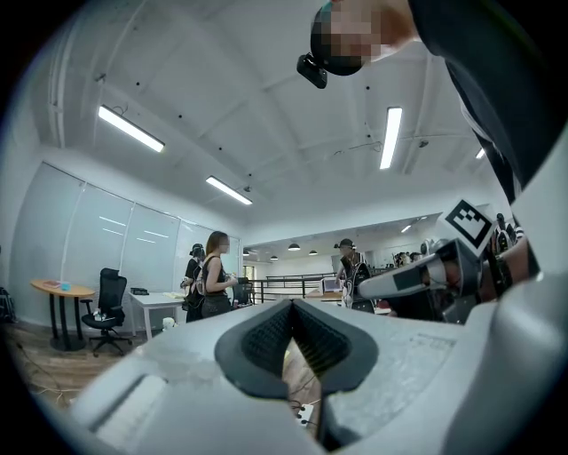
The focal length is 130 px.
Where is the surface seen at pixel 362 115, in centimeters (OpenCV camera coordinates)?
(125.0, -188.6, 164.0)

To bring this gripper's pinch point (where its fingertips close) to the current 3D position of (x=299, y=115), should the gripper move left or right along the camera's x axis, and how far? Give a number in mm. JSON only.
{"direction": "right", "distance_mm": 204}

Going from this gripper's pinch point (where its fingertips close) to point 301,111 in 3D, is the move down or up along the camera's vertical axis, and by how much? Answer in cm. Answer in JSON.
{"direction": "up", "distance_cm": 200.9}

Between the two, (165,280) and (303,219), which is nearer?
(165,280)

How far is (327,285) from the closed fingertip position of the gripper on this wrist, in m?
2.424

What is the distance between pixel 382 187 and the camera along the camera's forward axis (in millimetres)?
2901

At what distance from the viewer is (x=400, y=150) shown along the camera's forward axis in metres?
2.146

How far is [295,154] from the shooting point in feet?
8.346

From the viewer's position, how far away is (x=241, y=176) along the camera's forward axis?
117.02 inches

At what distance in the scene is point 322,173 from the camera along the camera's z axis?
312.3 centimetres

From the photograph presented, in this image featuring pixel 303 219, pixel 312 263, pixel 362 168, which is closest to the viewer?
pixel 362 168

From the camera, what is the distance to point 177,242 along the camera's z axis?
2.424 m

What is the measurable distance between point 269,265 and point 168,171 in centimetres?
428.6

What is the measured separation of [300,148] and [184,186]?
2.791 meters

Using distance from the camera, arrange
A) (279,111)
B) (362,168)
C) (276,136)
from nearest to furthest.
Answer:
(279,111), (276,136), (362,168)

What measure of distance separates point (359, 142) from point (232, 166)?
2.710 m

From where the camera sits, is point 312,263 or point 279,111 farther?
point 312,263

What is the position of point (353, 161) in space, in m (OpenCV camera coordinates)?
(1.526, -1.571, 2.684)

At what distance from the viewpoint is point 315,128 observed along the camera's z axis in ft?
6.739

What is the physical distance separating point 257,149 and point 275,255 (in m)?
3.646

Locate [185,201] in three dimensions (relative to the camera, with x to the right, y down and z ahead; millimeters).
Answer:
(-2377, -677, 2690)

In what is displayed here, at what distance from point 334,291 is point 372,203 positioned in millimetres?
2302

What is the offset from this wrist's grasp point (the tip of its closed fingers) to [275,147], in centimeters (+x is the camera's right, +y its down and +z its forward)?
(-23.6, -171.1, 234.5)

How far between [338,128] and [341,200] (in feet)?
5.697

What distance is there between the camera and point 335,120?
73.90 inches

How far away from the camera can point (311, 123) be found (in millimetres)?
1961

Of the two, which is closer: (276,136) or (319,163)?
(276,136)
